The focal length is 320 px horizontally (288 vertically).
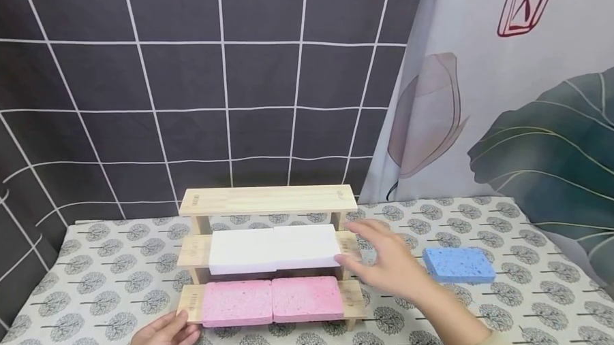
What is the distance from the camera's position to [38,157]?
1.764ft

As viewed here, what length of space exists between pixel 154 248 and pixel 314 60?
1.690 ft

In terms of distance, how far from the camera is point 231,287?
506mm

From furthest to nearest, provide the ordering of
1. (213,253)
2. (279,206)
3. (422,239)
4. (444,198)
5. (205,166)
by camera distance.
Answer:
1. (444,198)
2. (422,239)
3. (205,166)
4. (279,206)
5. (213,253)

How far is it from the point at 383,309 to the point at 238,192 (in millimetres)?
335

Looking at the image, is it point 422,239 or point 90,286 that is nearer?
point 90,286

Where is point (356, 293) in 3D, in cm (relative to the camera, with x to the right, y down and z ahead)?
(7.8, 21.6, 53.4)

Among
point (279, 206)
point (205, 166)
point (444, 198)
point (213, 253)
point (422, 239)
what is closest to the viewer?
point (213, 253)

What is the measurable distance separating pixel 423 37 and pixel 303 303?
53.0 centimetres

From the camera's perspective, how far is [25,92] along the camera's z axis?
0.463m

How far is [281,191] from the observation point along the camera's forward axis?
0.575 metres

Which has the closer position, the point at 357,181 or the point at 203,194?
the point at 203,194

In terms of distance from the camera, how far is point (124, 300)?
21.35 inches

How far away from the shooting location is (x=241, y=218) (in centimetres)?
73.2

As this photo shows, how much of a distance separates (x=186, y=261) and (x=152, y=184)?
224 mm

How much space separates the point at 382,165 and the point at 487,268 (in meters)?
0.285

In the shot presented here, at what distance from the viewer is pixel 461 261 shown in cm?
63.5

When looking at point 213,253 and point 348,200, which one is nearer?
point 213,253

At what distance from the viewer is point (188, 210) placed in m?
0.523

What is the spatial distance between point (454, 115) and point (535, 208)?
1.032 ft

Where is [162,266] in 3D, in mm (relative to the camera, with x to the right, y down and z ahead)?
(-280, 204, 605)

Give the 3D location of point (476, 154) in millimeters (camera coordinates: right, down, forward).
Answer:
(363, -44, 732)

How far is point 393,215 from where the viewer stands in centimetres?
75.9
